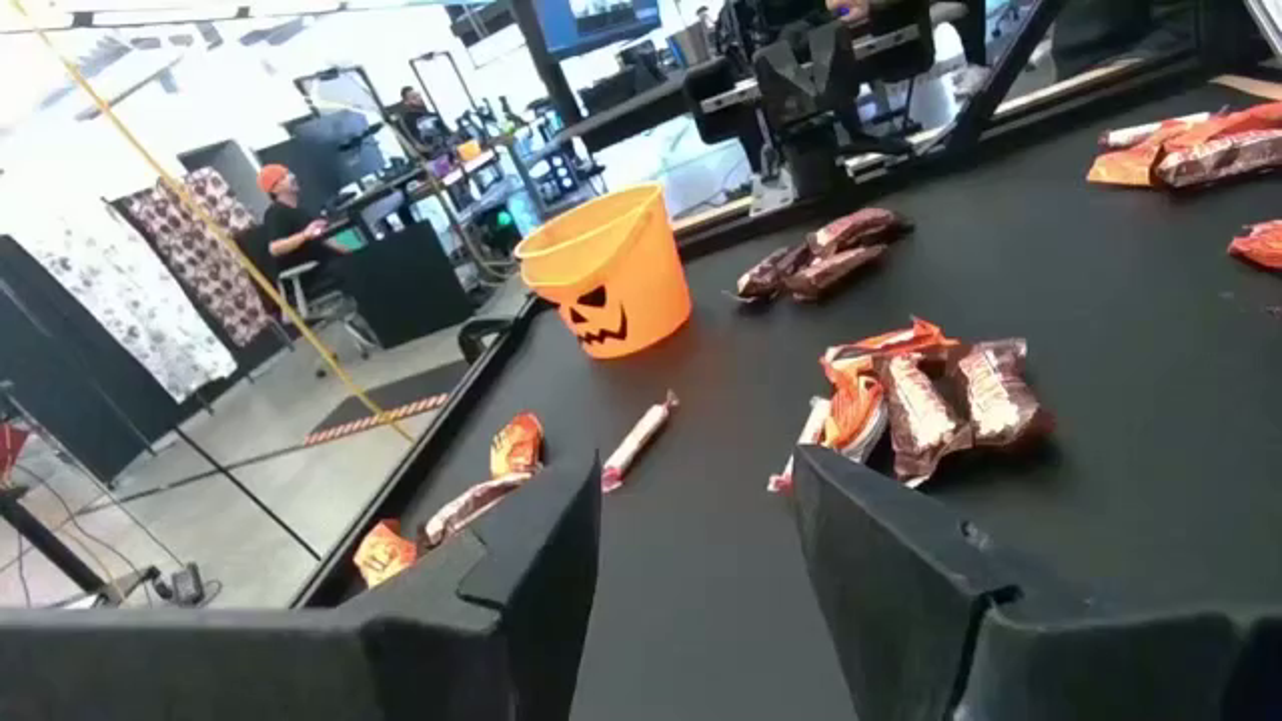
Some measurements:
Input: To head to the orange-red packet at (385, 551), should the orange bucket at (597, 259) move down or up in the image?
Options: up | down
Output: down
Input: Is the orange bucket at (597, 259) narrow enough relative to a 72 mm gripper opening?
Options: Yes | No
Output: No
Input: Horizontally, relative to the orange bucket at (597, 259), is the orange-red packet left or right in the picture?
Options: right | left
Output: left
